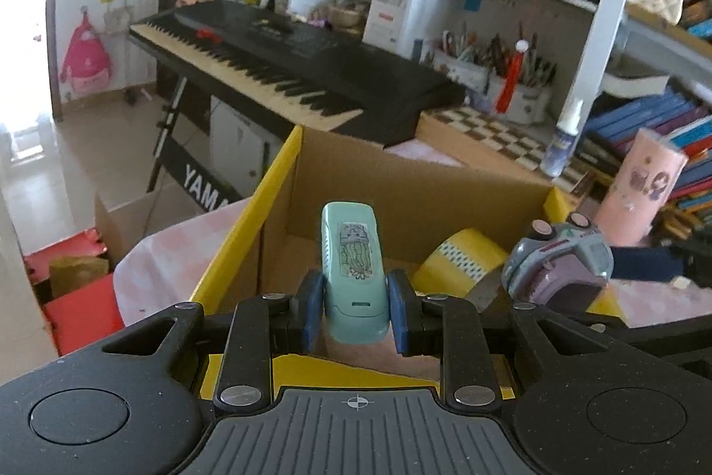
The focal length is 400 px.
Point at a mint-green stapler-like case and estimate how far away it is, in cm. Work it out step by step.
Location: (354, 268)
Edge pixels: (323, 275), (385, 271)
Apparent size = √((385 - 323)² + (275 - 271)²) = 62 px
Actual size ≈ 2.2 cm
Distance = focal length × actual size / apparent size = 400 × 2.2 / 62 = 14.2 cm
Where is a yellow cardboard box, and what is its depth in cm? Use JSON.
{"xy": [230, 268], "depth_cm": 19.5}
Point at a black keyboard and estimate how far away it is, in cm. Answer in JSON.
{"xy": [293, 64], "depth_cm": 76.7}
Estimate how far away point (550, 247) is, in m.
0.165
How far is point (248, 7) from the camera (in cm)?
107.6
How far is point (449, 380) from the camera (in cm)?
6.5
